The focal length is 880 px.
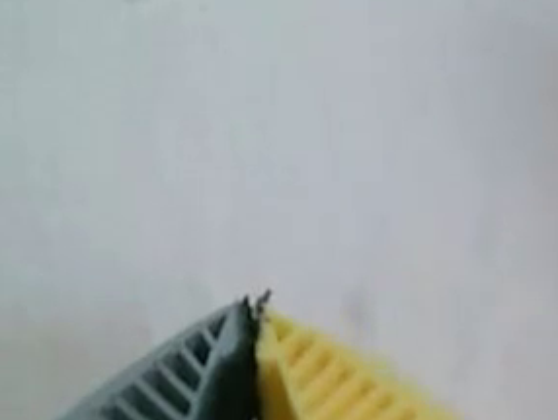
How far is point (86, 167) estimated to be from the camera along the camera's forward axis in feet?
0.818

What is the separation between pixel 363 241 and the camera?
0.730ft

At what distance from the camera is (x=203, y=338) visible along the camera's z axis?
0.124 metres

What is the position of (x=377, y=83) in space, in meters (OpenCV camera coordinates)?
(0.028, -0.036, 0.246)

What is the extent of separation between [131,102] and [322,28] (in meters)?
0.061

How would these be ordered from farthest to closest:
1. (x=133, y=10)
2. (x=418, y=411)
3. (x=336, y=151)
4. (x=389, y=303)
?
(x=133, y=10)
(x=336, y=151)
(x=389, y=303)
(x=418, y=411)

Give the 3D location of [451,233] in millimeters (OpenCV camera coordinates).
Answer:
(43, 6, 219)

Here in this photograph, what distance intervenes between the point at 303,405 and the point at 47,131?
17.0 centimetres

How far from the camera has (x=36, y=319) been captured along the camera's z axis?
22.9 centimetres

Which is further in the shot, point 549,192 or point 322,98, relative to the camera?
point 322,98

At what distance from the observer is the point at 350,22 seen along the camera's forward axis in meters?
0.259

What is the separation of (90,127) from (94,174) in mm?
17

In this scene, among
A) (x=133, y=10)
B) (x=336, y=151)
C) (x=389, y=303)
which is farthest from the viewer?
(x=133, y=10)

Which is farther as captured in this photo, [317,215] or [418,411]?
[317,215]

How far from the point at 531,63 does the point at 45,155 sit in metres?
0.139

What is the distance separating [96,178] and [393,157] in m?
0.083

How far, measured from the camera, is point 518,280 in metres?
0.210

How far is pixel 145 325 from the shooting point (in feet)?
0.729

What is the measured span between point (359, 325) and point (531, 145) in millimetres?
66

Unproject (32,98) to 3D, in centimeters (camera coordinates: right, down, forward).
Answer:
(-7.4, -3.3, 26.6)

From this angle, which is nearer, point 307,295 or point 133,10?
point 307,295

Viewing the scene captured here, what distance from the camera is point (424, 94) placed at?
24.1 cm

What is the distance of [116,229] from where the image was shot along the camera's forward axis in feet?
0.779
